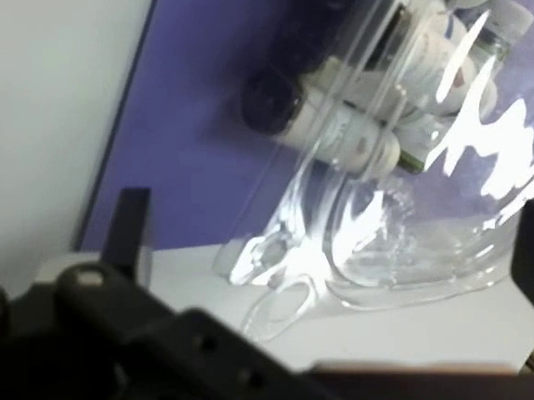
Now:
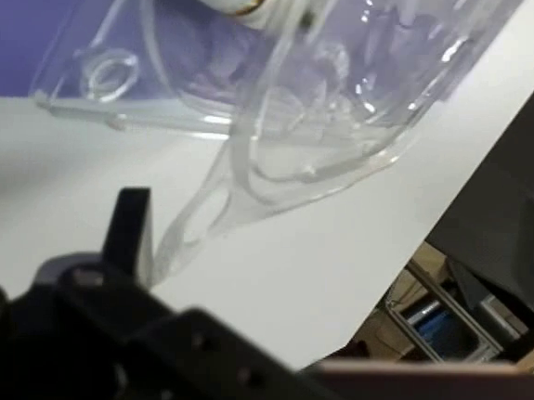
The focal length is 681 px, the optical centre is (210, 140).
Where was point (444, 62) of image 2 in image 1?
out of view
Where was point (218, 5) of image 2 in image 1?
[343, 165]
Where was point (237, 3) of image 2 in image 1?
[358, 162]
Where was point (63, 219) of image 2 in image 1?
hidden
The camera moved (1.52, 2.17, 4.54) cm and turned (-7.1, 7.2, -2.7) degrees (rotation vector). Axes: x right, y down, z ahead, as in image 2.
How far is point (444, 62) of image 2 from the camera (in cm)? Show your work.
In image 1: out of view, so can't triangulate
Depth ≈ 34.6 cm
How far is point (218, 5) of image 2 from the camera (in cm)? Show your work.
In image 1: (343, 165)
Lens distortion: small
Corrected for the turn = (343, 165) rotated by (7.1, -7.2, 2.7) degrees = (257, 85)
Shift in y = 85 − 5 = 80 px
Pixels from centre = 85 − 140 = -55 px
Depth = (focal length × move down − pixels from centre × move ahead) / shift = (681 × 2.17 − (-55) × 4.54) / 80 = (1477.77 − (-249.7)) / 80 = 1727.47 / 80 = 21.6 cm
